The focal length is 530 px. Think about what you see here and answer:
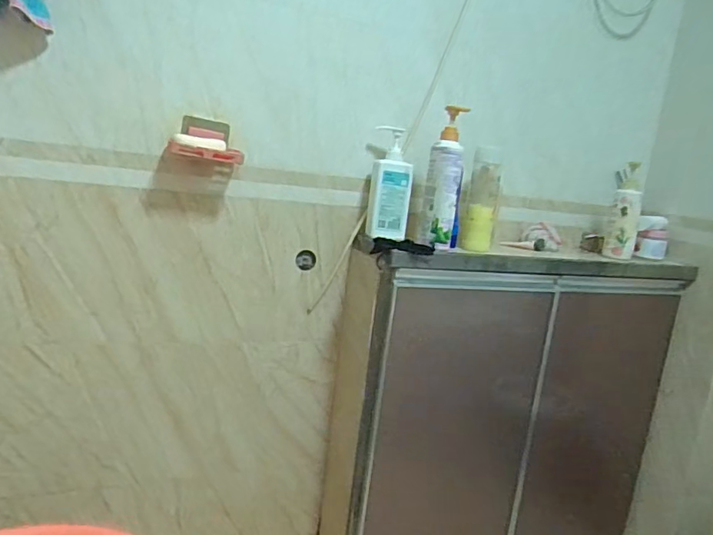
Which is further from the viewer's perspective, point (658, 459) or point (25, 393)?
point (658, 459)

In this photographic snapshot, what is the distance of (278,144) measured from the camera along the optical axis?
1.01 meters

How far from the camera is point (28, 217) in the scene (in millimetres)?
904

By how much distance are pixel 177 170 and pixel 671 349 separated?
1177 mm

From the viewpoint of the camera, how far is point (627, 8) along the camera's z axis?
1182mm

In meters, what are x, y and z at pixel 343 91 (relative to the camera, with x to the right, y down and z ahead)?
(-0.026, -0.344, 1.040)

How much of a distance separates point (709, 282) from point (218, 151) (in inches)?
43.16

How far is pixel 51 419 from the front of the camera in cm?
98.3

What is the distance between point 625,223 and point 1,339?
4.077ft

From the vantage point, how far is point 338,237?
110.0 cm

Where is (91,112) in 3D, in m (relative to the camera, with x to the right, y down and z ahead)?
(-0.446, -0.260, 0.898)

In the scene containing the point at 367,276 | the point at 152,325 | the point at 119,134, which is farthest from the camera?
the point at 367,276

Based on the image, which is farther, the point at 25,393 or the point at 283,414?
the point at 283,414

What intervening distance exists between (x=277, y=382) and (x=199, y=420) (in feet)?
0.57

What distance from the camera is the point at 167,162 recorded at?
951mm

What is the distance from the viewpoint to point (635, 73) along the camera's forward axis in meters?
1.21

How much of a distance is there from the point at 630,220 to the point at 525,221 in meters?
0.23

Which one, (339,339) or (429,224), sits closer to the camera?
(429,224)

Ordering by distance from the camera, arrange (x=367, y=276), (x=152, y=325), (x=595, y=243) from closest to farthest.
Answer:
(x=152, y=325)
(x=367, y=276)
(x=595, y=243)

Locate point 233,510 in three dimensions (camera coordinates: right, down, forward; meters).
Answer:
(-0.261, 0.518, 1.134)

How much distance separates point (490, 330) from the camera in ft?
4.81

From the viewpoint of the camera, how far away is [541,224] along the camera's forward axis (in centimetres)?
123.1

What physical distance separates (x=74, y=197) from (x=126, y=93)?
0.20m
